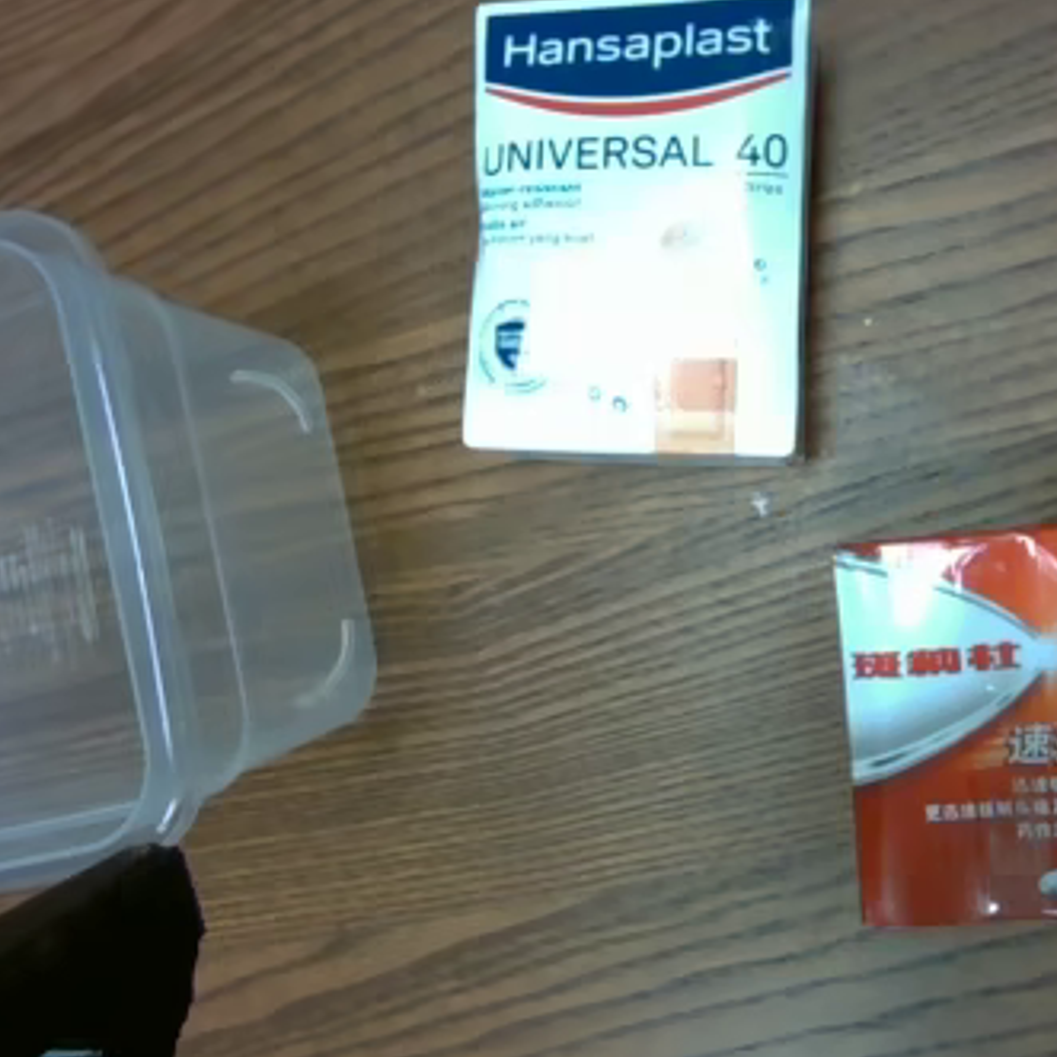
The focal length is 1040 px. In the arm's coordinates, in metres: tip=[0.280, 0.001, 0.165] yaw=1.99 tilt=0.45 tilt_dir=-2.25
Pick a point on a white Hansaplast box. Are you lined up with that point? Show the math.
White Hansaplast box: at (643, 87)
Where the gripper would land: (824, 643)
Error right in the image ≈ -0.038 m
Error up in the image ≈ 0.130 m
Image right, in the arm's axes = (cos(yaw), sin(yaw)) = (cos(1.99), sin(1.99)) = (-0.407, 0.913)
Image up, in the arm's axes = (-sin(yaw), cos(yaw)) = (-0.913, -0.407)
Move = error right · image right + error up · image up = -0.038 · (-0.407, 0.913) + 0.130 · (-0.913, -0.407) = (-0.103, -0.088) m
Target = tip + move = (0.280, 0.001) + (-0.103, -0.088) = (0.177, -0.087) m
Distance to move = √((-0.103)² + (-0.088)²) = 0.135 m
Lined up (within 0.02 m)? 0.135 ≥ 0.02, so no
